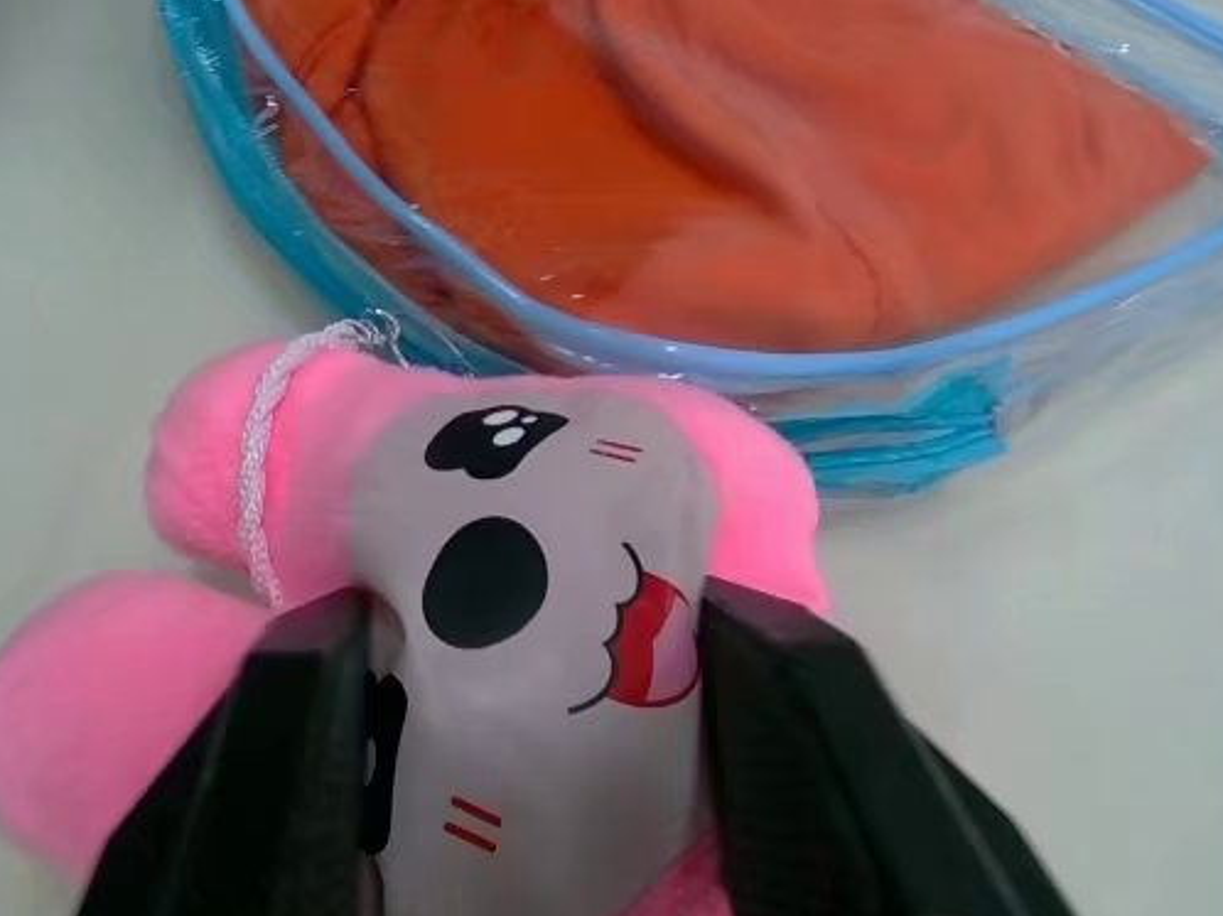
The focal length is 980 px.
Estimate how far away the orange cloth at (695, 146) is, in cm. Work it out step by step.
Actual span: about 17.9 cm
Endpoints: (354, 146), (1197, 146)
Apparent span = 1197 - 354 = 843 px
Depth = focal length * actual span / apparent span = 980 * 17.9 / 843 = 20.8 cm
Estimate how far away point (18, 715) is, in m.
0.108
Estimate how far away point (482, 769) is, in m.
0.083
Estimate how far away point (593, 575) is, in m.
0.088
